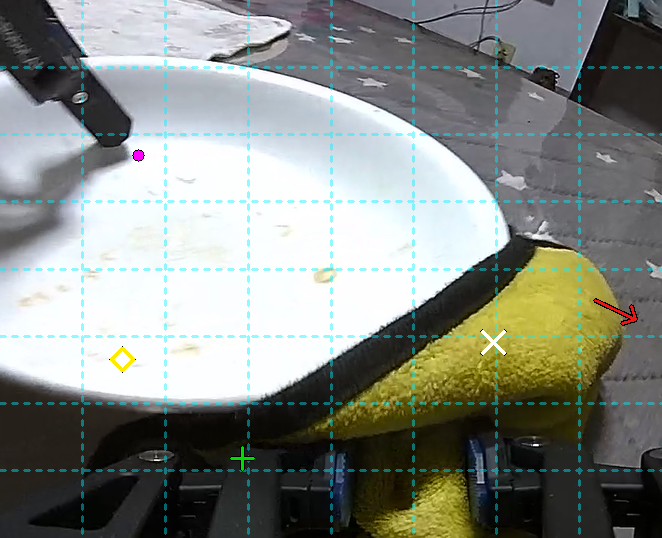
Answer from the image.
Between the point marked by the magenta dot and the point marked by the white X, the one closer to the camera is the point marked by the white X.
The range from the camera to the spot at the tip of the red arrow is 26.4 centimetres.
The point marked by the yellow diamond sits 17.0 centimetres from the camera.
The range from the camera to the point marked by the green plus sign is 8.9 centimetres.
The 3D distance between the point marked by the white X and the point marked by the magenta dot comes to 20.8 centimetres.
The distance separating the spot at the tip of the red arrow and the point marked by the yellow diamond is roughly 22.7 centimetres.
